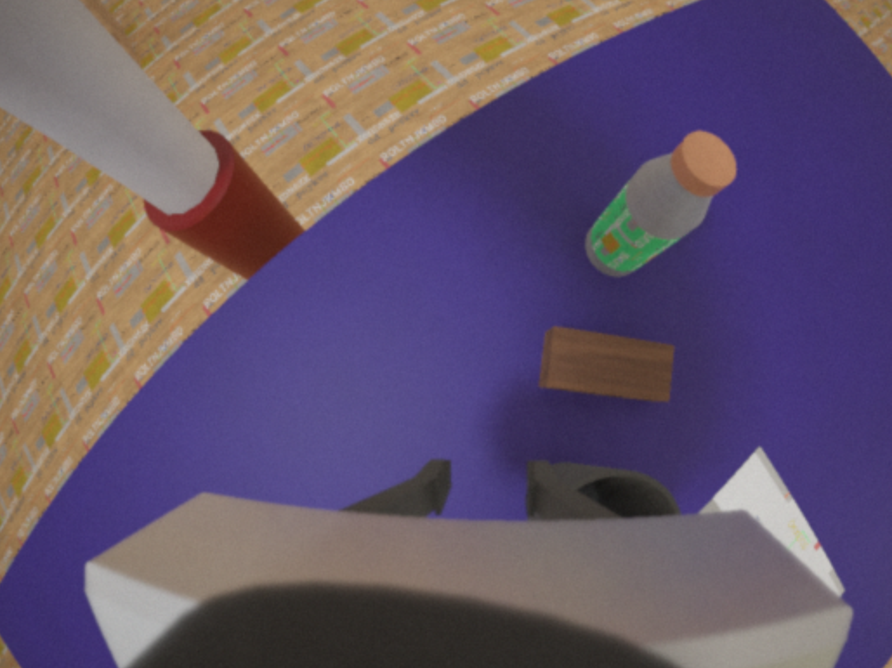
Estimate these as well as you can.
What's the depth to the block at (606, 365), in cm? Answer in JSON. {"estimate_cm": 28.8}
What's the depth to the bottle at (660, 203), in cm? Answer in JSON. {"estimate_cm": 21.5}
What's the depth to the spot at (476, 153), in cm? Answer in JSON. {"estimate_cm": 32.4}
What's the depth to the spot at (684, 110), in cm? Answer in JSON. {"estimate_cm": 34.8}
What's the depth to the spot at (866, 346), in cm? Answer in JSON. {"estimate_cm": 34.7}
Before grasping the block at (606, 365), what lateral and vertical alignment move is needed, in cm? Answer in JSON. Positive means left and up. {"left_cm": -6.7, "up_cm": 2.4}
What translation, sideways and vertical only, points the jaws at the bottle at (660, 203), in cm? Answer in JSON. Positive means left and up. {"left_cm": -8.3, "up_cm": 11.4}
